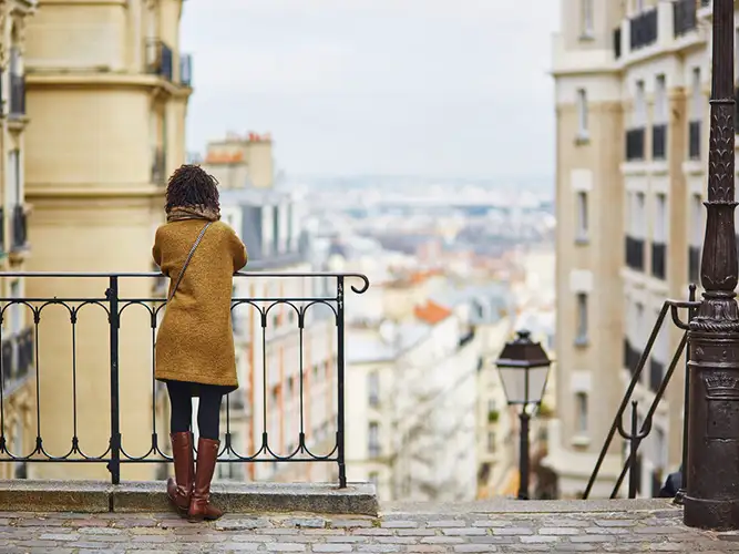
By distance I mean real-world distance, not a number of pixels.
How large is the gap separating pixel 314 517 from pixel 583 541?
1617 mm

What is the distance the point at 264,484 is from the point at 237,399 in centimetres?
4434

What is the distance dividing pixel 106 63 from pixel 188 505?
89.5 feet

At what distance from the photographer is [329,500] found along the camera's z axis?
988 centimetres

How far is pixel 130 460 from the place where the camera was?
10235 mm

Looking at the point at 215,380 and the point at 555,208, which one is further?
the point at 555,208

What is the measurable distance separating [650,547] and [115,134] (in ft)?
94.2

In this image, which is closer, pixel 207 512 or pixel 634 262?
pixel 207 512

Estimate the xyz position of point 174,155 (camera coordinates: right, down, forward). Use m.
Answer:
(-4.82, -3.00, 40.63)

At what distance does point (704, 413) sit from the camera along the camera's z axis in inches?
373

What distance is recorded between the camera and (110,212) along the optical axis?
37002 mm

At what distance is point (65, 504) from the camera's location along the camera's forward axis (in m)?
9.93

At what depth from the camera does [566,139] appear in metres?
41.0

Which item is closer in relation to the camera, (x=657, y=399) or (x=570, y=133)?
(x=657, y=399)

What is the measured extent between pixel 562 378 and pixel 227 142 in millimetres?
23338

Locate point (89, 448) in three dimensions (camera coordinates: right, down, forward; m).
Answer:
(-6.18, 3.77, 36.22)

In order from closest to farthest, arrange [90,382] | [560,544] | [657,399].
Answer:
[560,544], [657,399], [90,382]

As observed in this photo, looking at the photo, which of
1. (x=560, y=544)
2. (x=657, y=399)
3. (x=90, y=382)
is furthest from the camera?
(x=90, y=382)

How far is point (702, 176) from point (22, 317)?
46.6ft

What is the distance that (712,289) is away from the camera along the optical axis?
9460 millimetres

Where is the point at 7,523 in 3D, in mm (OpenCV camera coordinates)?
(-2120, 1443, 9618)

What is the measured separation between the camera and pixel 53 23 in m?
35.7

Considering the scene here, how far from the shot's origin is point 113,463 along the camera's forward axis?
10.1m
